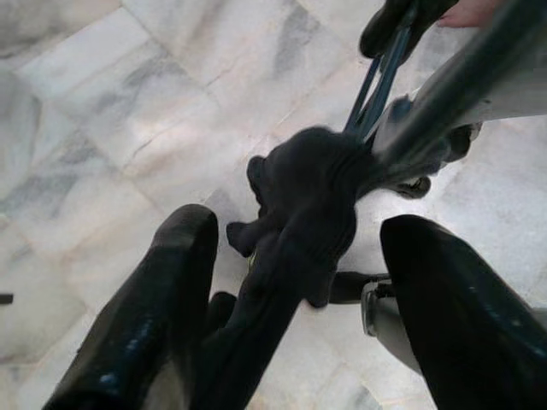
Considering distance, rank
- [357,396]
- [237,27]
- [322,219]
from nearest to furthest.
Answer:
[322,219] → [357,396] → [237,27]

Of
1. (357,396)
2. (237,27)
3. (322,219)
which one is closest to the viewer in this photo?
(322,219)

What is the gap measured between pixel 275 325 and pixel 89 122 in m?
0.88

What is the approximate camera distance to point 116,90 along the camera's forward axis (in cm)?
81.9

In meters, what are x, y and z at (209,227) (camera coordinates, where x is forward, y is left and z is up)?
(0.083, 0.016, -0.005)

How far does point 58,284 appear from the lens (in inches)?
30.37

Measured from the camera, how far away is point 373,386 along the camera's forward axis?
28.03 inches

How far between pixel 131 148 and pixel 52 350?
48.2cm

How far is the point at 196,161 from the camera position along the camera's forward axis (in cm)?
79.4

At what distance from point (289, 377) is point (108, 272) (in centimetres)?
45.7

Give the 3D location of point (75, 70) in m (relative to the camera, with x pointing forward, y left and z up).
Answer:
(0.833, 0.487, 0.327)

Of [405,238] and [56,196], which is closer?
[405,238]

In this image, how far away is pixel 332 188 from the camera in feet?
0.28

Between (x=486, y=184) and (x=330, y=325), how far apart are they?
462mm

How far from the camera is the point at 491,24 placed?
88mm

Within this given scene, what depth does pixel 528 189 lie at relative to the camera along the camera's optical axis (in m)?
0.75

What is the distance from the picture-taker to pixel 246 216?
0.78 m

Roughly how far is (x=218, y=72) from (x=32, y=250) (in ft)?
1.95

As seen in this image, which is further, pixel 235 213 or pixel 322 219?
pixel 235 213

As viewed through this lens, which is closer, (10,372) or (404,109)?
(404,109)

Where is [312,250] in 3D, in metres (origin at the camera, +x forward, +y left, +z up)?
(0.080, -0.008, -0.011)

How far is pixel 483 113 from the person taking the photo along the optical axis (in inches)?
12.46

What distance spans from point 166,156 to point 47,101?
12.98 inches
